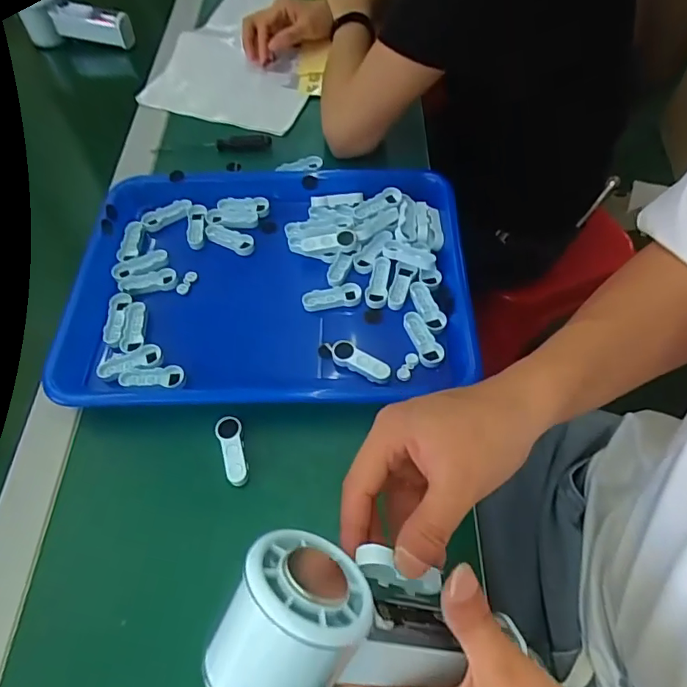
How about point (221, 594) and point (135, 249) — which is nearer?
point (221, 594)

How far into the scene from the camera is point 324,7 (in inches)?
22.43

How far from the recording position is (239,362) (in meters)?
0.410

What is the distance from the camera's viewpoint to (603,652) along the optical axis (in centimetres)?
33.9

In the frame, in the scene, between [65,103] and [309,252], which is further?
[65,103]

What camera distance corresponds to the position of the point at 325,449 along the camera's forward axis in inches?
14.56

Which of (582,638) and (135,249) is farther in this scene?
(135,249)

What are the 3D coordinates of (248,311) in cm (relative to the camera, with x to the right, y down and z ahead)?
(-8.2, -2.8, 44.4)

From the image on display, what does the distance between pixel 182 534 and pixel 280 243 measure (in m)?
0.264

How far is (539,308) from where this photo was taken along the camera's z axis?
85.2 centimetres

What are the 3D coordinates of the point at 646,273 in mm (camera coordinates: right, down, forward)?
(178, -41, 302)

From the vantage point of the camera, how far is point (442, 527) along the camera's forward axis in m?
0.241

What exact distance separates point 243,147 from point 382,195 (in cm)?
17.0

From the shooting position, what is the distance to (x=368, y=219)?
0.467m

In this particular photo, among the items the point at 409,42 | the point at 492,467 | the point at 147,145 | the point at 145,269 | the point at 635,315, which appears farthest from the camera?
the point at 409,42

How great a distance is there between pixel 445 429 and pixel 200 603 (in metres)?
0.207

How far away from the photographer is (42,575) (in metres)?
0.336

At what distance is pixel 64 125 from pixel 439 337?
48.14 inches

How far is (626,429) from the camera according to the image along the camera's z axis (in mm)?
410

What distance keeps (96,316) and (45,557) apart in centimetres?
18.3

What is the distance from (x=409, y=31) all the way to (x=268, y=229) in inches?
15.73

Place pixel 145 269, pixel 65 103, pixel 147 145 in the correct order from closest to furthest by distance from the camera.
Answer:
pixel 145 269
pixel 147 145
pixel 65 103

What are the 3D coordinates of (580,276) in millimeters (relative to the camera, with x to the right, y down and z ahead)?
(389, -110, 842)
